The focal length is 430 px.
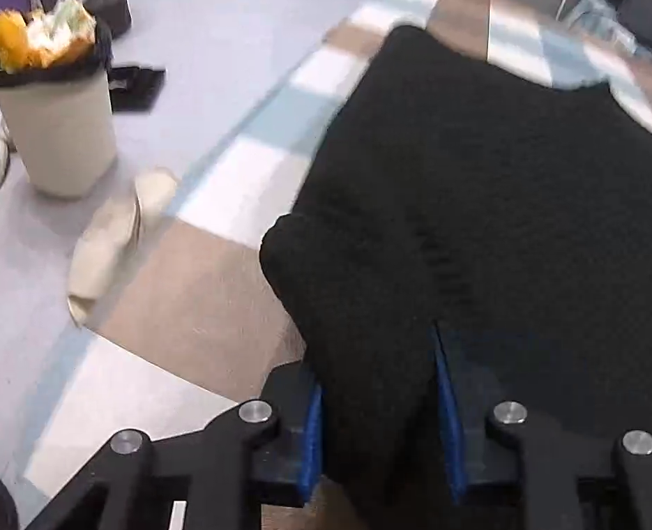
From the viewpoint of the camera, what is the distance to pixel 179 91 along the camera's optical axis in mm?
1187

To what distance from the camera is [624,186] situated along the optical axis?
0.672 ft

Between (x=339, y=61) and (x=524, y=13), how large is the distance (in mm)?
330

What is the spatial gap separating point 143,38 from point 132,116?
0.559 meters

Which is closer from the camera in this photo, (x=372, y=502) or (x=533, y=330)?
(x=372, y=502)

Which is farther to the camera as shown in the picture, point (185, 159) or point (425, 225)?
point (185, 159)

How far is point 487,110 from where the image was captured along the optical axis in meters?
0.223

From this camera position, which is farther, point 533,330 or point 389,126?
point 389,126

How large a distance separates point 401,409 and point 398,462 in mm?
17

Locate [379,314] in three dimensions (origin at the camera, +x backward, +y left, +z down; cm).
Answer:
(-12.4, -1.5, 1.4)

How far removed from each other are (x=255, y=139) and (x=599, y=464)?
0.771 ft

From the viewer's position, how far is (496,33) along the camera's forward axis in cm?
38.5

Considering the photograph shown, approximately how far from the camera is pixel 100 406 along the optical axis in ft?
0.451

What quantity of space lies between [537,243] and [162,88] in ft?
4.259

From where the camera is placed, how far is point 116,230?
2.622 feet

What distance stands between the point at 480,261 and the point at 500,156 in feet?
0.232

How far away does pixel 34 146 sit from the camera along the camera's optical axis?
73.5 cm

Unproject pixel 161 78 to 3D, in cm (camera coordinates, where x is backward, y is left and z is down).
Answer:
(-116.6, 52.0, -55.2)

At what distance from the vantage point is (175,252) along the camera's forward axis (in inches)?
7.42

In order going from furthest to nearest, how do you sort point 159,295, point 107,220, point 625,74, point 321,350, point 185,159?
point 185,159
point 107,220
point 625,74
point 159,295
point 321,350

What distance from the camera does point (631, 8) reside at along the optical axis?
86.7 centimetres

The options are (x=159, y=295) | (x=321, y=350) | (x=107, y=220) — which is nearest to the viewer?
(x=321, y=350)

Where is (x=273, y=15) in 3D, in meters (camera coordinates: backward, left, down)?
(-1.593, 0.249, -1.037)
